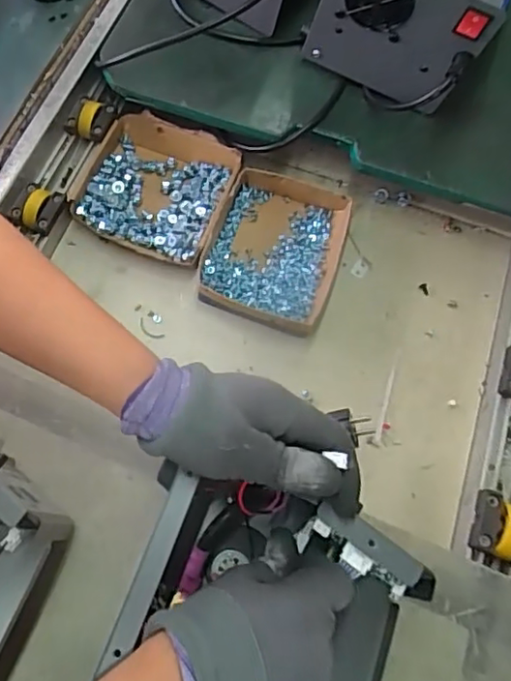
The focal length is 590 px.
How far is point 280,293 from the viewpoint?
685 mm

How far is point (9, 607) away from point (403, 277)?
52.6 centimetres

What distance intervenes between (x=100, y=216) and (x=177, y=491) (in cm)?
39.1

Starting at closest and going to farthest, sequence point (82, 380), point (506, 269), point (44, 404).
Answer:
point (82, 380) < point (44, 404) < point (506, 269)

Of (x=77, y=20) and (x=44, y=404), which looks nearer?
(x=44, y=404)

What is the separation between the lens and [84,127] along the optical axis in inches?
26.85

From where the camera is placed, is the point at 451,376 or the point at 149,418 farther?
the point at 451,376

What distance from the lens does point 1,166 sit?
2.014 feet

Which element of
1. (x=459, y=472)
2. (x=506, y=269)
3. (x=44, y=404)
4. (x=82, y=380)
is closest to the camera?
(x=82, y=380)

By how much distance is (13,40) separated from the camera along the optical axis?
0.667m

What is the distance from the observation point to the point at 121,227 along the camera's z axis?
67.6 centimetres

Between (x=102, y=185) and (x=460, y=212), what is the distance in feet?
1.440

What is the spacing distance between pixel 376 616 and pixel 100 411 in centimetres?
27.1

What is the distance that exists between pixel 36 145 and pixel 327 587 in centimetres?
54.1

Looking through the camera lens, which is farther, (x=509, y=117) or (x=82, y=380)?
(x=509, y=117)

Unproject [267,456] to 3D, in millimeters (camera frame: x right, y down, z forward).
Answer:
(4, 65, 364)

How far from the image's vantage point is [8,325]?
33.5 cm

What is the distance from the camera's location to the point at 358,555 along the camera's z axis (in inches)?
15.86

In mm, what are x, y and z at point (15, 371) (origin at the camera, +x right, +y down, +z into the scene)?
(-235, 30, 553)

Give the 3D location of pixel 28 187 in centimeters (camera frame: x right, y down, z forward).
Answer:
(-26.5, -18.0, 63.5)

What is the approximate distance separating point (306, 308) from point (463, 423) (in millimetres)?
194

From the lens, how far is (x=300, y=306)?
0.685m

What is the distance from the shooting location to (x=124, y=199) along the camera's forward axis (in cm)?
69.4
